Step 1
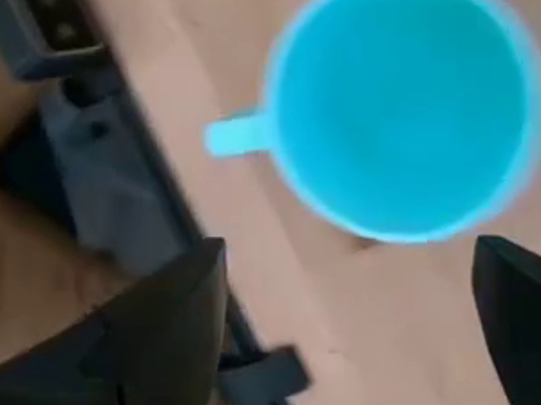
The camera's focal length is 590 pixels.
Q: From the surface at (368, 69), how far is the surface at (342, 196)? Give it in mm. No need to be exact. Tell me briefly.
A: Roughly 66 mm.
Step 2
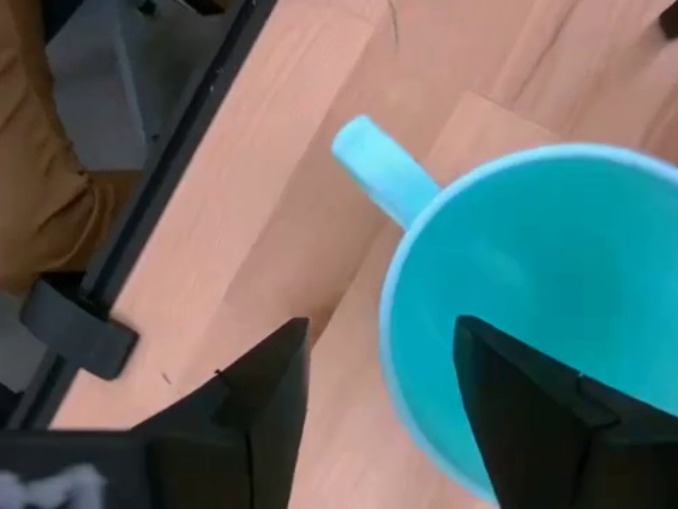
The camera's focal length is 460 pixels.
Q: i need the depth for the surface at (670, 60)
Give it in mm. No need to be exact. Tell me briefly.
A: Approximately 183 mm.
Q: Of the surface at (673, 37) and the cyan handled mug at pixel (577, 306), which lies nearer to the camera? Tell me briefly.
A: The closer one is the cyan handled mug at pixel (577, 306).
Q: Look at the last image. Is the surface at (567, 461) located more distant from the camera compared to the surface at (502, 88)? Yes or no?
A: no
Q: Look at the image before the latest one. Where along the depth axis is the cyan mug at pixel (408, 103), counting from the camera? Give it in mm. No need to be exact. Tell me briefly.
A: That's 246 mm.
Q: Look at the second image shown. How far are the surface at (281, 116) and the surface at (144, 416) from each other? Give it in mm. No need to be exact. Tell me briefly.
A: About 153 mm apart.
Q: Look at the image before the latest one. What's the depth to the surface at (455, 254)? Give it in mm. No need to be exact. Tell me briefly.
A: That's 279 mm.
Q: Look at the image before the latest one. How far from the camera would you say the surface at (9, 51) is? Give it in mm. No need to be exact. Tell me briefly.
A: The camera is 279 mm from the surface at (9, 51).
